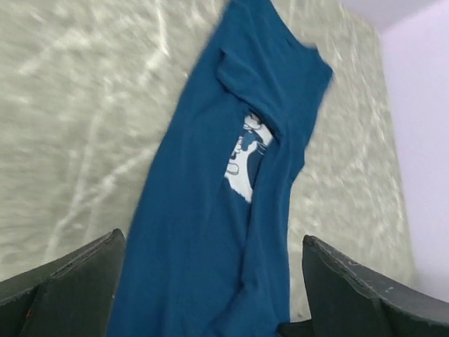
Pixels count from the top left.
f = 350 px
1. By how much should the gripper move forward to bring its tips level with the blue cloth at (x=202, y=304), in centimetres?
~8.5 cm.
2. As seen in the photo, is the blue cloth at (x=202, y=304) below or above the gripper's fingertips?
Below.
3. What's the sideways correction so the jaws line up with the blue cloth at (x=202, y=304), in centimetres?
Left by 2.3 cm.
